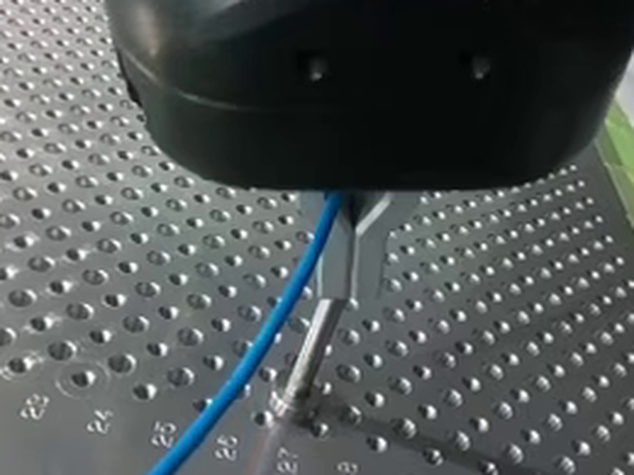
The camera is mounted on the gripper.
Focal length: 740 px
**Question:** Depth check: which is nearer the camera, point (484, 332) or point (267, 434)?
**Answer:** point (267, 434)

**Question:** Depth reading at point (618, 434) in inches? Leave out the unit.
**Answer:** 11.4

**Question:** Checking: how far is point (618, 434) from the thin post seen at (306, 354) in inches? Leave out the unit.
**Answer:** 5.3

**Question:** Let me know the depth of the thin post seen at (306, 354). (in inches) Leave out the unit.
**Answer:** 9.3

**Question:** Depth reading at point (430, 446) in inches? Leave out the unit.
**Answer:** 10.1

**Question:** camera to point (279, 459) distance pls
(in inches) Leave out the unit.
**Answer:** 9.2

